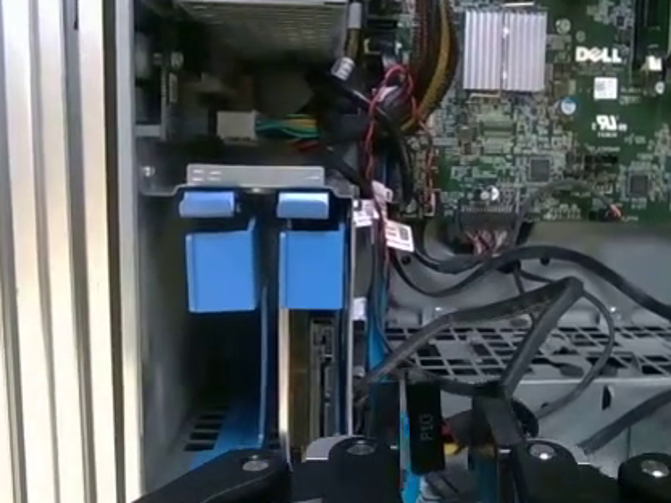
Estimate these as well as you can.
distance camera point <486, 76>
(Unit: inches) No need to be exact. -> 13 in
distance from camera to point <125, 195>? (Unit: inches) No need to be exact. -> 8 in
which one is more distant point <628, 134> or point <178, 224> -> point <628, 134>
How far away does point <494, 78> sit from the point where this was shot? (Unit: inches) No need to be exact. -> 13 in
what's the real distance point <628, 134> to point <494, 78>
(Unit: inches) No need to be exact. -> 3 in
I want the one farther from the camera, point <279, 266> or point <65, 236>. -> point <65, 236>
